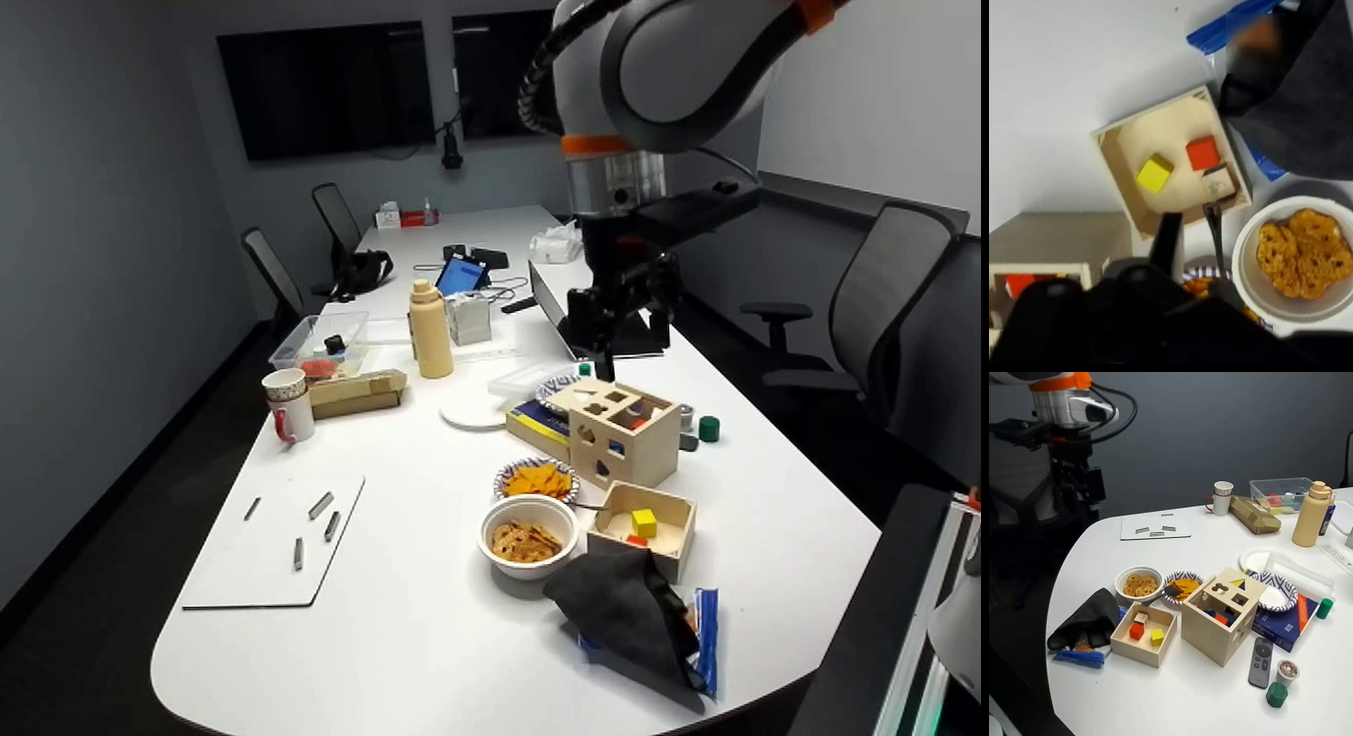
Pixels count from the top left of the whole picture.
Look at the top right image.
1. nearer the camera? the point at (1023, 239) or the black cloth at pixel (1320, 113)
black cloth at pixel (1320, 113)
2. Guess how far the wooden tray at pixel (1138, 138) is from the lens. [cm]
54.1
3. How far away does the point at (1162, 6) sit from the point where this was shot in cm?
49.7
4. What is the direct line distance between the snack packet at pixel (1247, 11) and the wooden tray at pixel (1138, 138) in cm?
18.6
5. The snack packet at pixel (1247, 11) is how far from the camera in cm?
47.2
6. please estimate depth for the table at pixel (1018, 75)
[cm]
54.8
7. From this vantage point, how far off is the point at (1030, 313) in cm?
10.3
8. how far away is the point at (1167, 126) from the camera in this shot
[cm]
53.1
